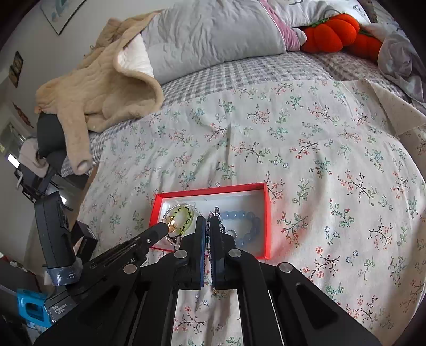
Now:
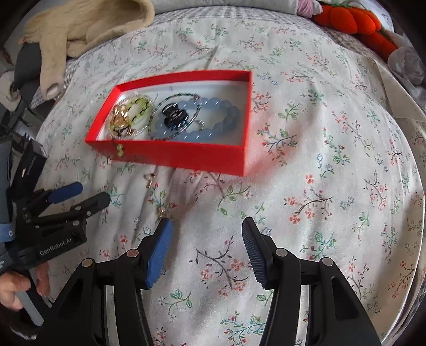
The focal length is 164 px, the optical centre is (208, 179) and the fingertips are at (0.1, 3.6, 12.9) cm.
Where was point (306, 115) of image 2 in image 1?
[314, 192]
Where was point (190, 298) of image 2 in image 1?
[240, 340]
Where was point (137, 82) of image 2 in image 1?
[175, 193]
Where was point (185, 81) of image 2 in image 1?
[215, 193]
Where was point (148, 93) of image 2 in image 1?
[187, 201]
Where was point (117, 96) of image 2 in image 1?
[160, 203]
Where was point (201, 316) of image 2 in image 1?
out of view
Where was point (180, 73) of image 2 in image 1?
[210, 188]
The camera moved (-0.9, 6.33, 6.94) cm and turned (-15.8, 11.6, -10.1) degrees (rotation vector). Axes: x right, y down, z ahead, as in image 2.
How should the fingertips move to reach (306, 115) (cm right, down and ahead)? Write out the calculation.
In image 1: (314, 192)
Lens distortion: too large to triangulate
Depth ≈ 17.0 cm
Right of the camera ≈ 12.5 cm
Down from the camera ≈ -8.2 cm
Offset = (right, down, depth) - fingertips = (12.5, -8.2, 17.0) - (0.1, 3.6, 12.9) = (12.4, -11.8, 4.1) cm
Is that point where the fingertips would close? no
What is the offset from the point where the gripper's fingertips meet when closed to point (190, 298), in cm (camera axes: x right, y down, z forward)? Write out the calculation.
In image 1: (240, 340)
Lens distortion: too large to triangulate
Depth ≈ 12.0 cm
Right of the camera ≈ -1.6 cm
Down from the camera ≈ 10.7 cm
Offset = (right, down, depth) - fingertips = (-1.6, 10.7, 12.0) - (0.1, 3.6, 12.9) = (-1.7, 7.1, -0.9) cm
Is that point where the fingertips would close? no
